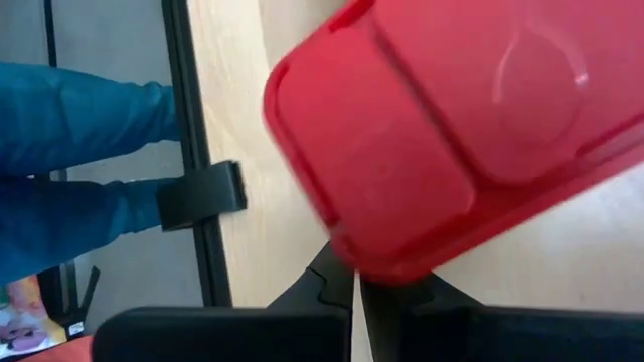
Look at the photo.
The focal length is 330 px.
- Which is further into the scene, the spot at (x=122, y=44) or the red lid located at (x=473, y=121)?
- the spot at (x=122, y=44)
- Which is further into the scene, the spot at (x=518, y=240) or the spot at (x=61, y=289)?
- the spot at (x=61, y=289)
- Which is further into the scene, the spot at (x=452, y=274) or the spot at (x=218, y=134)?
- the spot at (x=218, y=134)
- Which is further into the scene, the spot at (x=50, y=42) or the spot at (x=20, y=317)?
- the spot at (x=50, y=42)
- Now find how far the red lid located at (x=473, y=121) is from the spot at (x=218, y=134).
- About 14.7 centimeters apart.
